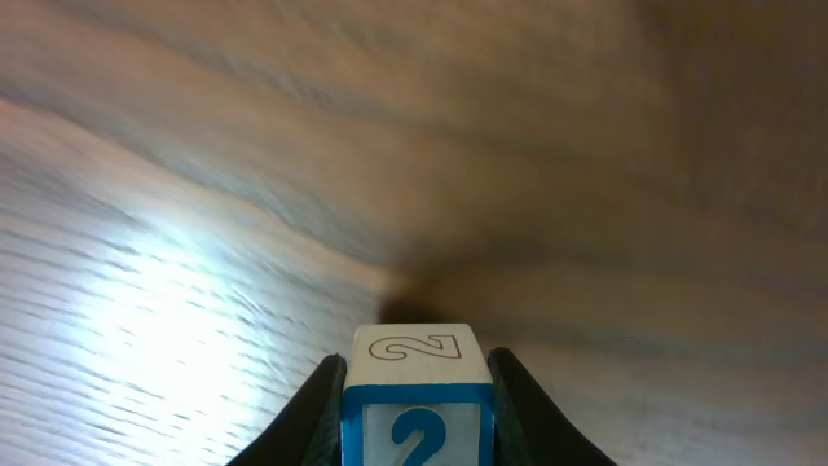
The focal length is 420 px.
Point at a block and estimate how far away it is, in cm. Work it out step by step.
Location: (418, 395)
Edges: (343, 394), (493, 394)
Size in the image = 493 − 343 = 150 px
Physical size ≈ 2.8 cm
Depth = focal length × physical size ÷ size in the image = 420 × 2.8 ÷ 150 = 7.8 cm
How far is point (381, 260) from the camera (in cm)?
11.4
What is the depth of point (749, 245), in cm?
11.4
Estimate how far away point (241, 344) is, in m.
0.117
